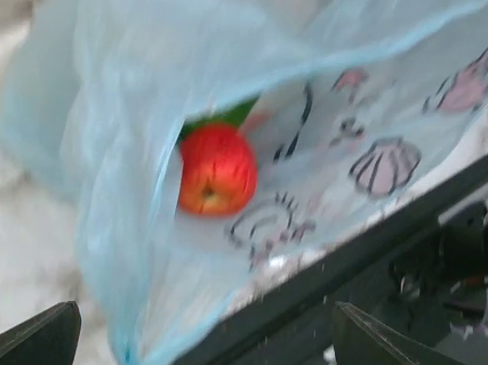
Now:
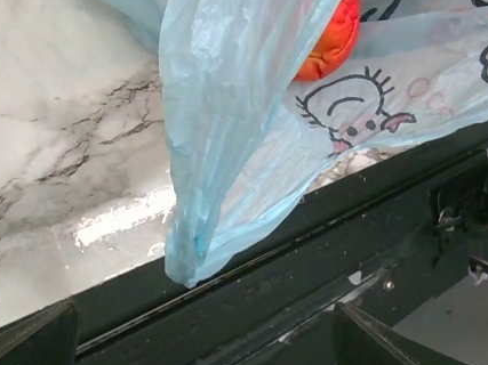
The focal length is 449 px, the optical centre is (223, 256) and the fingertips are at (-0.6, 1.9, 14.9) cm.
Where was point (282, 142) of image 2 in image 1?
[195, 274]
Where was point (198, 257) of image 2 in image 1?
out of view
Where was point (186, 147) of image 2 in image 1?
[105, 301]
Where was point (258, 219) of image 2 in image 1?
[193, 328]
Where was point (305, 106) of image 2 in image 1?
[232, 233]
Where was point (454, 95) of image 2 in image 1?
[339, 203]
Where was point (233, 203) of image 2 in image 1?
[168, 321]
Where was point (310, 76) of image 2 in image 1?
[229, 213]
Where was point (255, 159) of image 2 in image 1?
[177, 289]
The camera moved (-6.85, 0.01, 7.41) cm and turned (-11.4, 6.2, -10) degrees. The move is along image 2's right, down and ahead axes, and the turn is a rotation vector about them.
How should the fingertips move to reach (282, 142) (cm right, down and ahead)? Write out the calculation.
Same point in image 1: (195, 274)
Lens distortion: small
With the camera's turn undone = (195, 274) rotated by (11.4, -6.2, 10) degrees = (150, 174)
Disparity in x = 150 − 282 = -132 px
Pixels from centre = 150 − 223 = -73 px
Depth = (focal length × move right − pixels from centre × move ahead) ÷ disparity = (449 × (-6.85) − (-73) × 7.41) ÷ (-132) = (-3075.65 − (-540.93)) ÷ (-132) = -2534.72 ÷ (-132) = 19.2 cm
Right of the camera = (x − centre x) × depth ÷ focal length = (282 − 223) × 19.2 ÷ 449 = 2.5 cm
Down from the camera = (y − centre y) × depth ÷ focal length = (142 − 256) × 19.2 ÷ 449 = -4.9 cm
From the fingertips = (right, down, depth) − fingertips = (2.5, -4.9, 19.2) − (-0.6, 1.9, 14.9) = (3.1, -6.8, 4.3) cm
Between the fingers? no
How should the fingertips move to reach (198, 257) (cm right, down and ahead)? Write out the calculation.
Same point in image 1: out of view, so can't triangulate
Depth by eye ≈ 15.8 cm
Right of the camera = (x − centre x) × depth ÷ focal length = (198 − 223) × 15.8 ÷ 449 = -0.9 cm
Down from the camera = (y − centre y) × depth ÷ focal length = (257 − 256) × 15.8 ÷ 449 = 0.0 cm
From the fingertips = (right, down, depth) − fingertips = (-0.9, 0.0, 15.8) − (-0.6, 1.9, 14.9) = (-0.3, -1.9, 0.9) cm
Between the fingers? no
